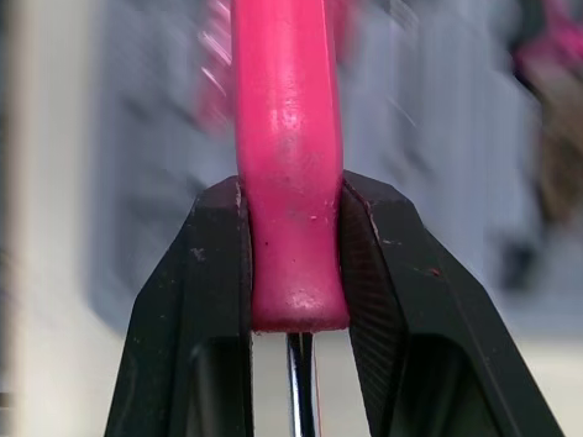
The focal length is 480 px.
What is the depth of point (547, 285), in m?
0.16
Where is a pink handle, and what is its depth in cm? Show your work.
Pixel: (283, 77)
Opposite edges: (236, 119), (337, 113)
Apparent span = sqrt((337 - 236)^2 + (119 - 113)^2) = 101 px
Real span ≈ 1.9 cm
Distance from the camera = focal length * real span / apparent span = 480 * 1.9 / 101 = 9.0 cm
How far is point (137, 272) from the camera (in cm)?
15.6
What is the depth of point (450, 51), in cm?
15.7
